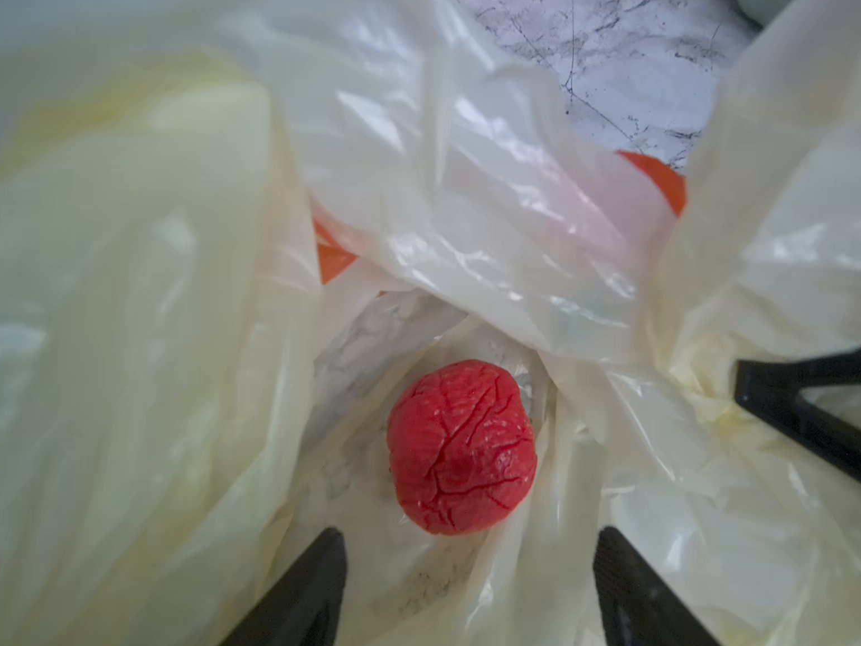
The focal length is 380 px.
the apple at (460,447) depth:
0.14m
